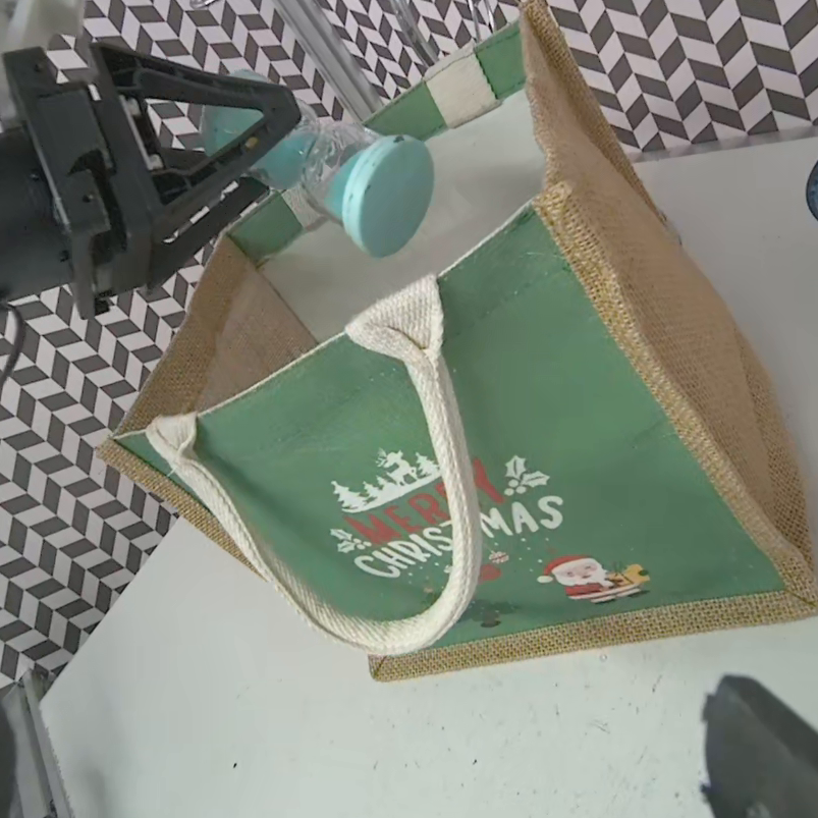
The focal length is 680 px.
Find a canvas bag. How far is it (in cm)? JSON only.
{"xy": [548, 369], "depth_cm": 25.0}
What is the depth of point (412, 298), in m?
0.23
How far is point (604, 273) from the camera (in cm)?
22.7
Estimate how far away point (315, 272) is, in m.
0.46
